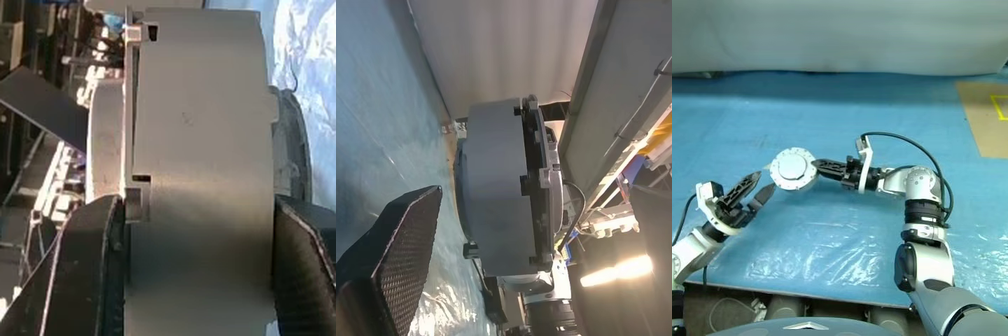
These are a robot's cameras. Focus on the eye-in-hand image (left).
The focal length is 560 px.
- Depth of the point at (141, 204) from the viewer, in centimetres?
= 9.1
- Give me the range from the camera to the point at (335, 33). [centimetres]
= 29.9
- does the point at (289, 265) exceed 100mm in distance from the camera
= No.
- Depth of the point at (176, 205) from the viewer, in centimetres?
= 9.1
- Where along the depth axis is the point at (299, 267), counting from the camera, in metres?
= 0.081
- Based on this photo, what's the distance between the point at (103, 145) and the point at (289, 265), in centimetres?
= 4.5
